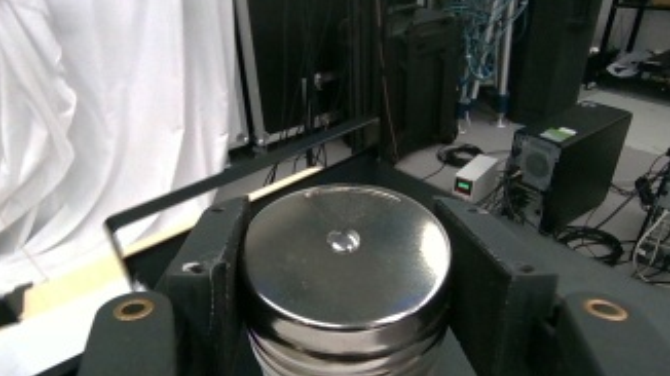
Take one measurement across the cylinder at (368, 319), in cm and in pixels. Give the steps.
Actual size ~ 3.2 cm
Edge pixels: (247, 319), (444, 319)
Size in the image = 444 - 247 = 197 px
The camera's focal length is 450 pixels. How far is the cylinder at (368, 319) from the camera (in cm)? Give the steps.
Distance = focal length * actual size / size in the image = 450 * 3.2 / 197 = 7.3 cm
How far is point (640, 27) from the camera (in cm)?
254.5
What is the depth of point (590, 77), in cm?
258.3
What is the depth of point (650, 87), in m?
2.340
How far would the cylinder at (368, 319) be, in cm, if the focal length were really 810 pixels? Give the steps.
Distance = focal length * actual size / size in the image = 810 * 3.2 / 197 = 13.2 cm
